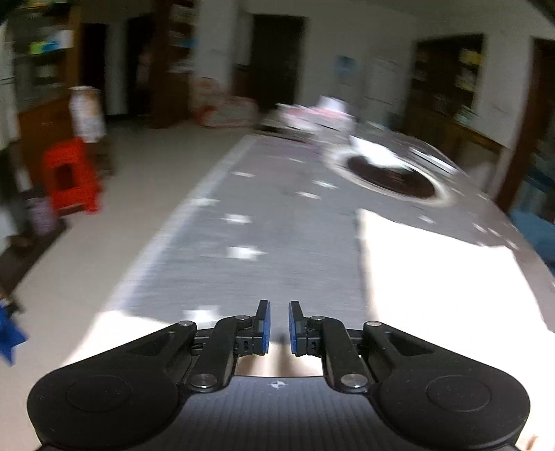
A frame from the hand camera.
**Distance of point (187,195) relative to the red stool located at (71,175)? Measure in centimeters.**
86.0 cm

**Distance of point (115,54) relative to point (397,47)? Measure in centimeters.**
499.0 cm

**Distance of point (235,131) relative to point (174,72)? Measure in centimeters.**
141.8 cm

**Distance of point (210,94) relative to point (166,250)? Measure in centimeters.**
408.2 cm

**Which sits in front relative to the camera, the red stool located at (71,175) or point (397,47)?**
The red stool located at (71,175)

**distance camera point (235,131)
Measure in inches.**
118.4 in

